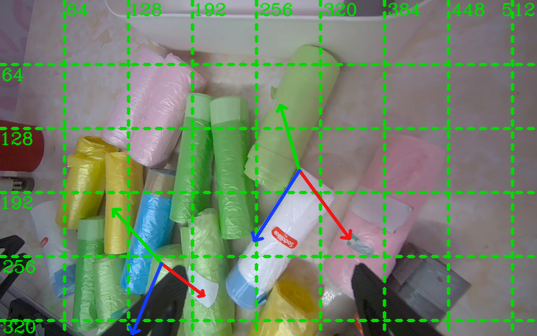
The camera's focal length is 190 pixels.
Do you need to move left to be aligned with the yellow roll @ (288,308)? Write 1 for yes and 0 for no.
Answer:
0
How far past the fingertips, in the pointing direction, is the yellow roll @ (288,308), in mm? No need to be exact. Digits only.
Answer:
41
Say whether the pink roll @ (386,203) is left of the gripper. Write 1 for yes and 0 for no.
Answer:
0
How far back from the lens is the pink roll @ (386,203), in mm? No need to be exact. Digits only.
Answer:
150
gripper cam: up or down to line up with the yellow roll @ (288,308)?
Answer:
down
